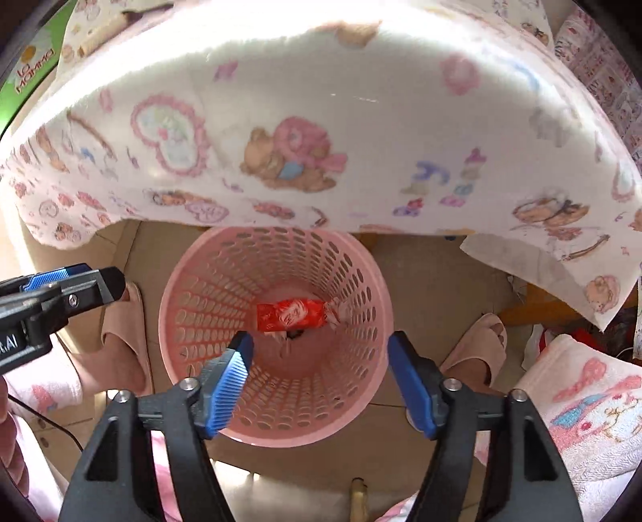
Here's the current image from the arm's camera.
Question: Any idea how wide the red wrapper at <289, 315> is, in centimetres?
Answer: Best guess: 5.2 cm.

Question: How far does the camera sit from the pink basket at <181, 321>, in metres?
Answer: Looks like 0.248 m.

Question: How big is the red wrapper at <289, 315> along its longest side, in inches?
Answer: Looks like 4.7 in.

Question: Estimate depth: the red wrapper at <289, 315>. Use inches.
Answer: Approximately 16.3 in.

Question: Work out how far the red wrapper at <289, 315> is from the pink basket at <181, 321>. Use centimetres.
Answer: Roughly 19.8 cm.

